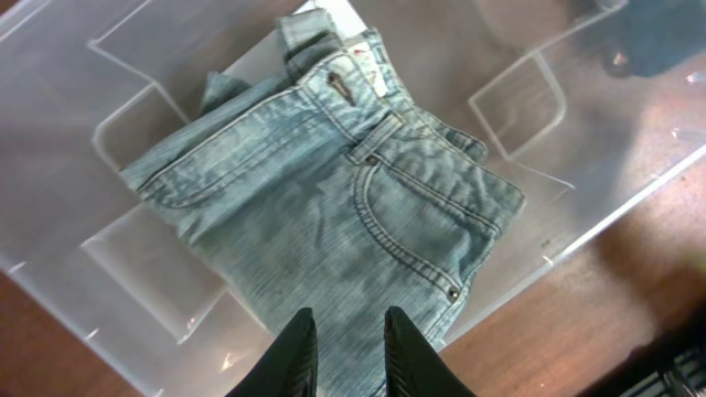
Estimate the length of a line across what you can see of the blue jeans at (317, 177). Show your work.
Actual size ≈ 23.2 cm
Endpoints: (222, 76), (452, 320)
Size in the image = √((452 - 222)² + (320 - 76)²) = 335 px
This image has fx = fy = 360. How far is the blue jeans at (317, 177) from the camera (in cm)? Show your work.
Distance from the camera = focal length × actual size / size in the image = 360 × 23.2 / 335 = 24.9 cm
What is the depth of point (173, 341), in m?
0.344
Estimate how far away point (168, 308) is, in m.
0.337
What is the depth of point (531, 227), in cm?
36.0
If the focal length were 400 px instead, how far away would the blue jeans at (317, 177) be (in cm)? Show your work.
Distance from the camera = focal length × actual size / size in the image = 400 × 23.2 / 335 = 27.7 cm
